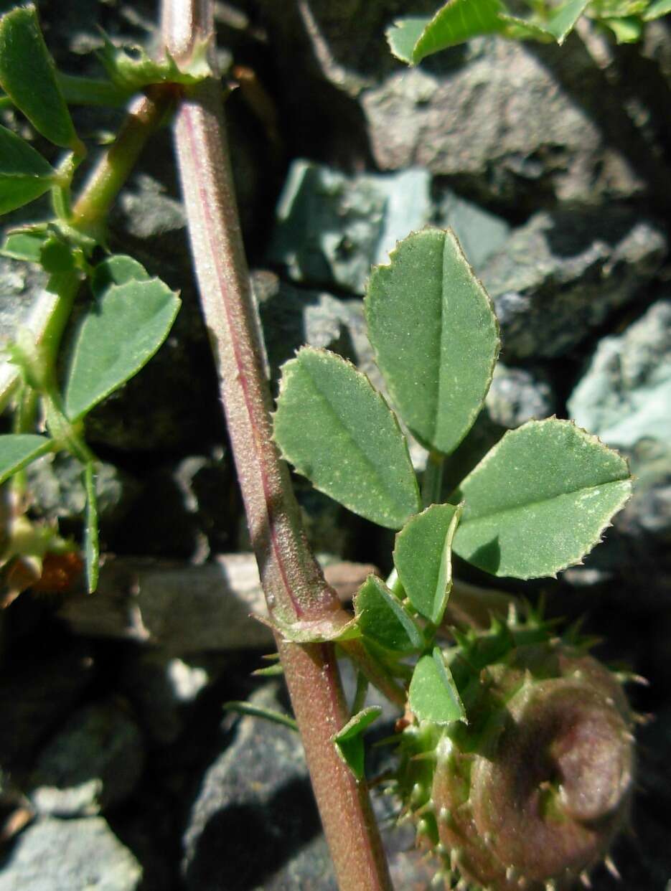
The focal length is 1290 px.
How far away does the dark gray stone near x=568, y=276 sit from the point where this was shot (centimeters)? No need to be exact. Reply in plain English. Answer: 11 centimetres.
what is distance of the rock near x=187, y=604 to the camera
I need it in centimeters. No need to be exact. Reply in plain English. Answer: I'd say 10 centimetres.
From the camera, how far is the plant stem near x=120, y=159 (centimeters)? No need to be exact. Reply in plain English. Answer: It's 10 centimetres away.
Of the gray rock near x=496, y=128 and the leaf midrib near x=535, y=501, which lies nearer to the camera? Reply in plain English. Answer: The leaf midrib is closer to the camera.
